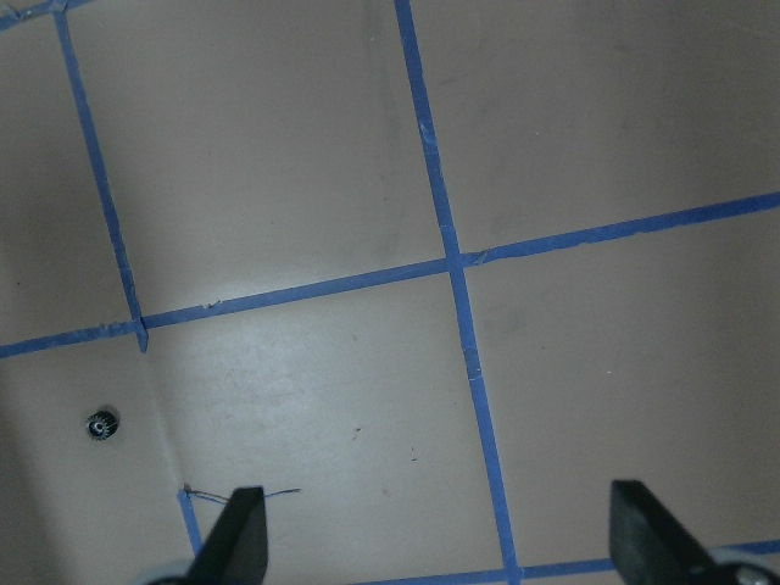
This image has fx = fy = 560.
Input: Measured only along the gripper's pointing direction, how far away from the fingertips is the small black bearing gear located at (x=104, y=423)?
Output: 0.284 meters
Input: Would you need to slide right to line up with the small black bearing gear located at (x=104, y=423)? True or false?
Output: false
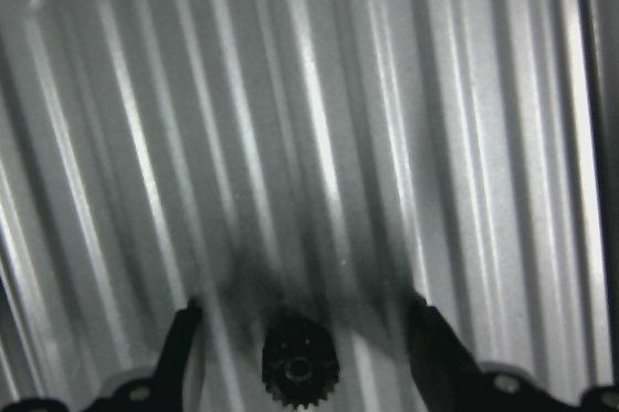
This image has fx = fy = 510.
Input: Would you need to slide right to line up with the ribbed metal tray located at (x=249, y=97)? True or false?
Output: false
